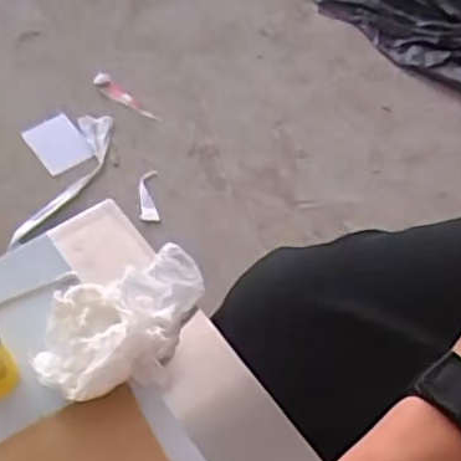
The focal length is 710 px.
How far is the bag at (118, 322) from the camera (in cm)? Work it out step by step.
Endpoints: (33, 368), (204, 292)
Physical size ≈ 11.0 cm
Apparent size = √((204 - 33)² + (368 - 292)²) = 187 px
Depth = focal length × physical size / apparent size = 710 × 11.0 / 187 = 41.8 cm
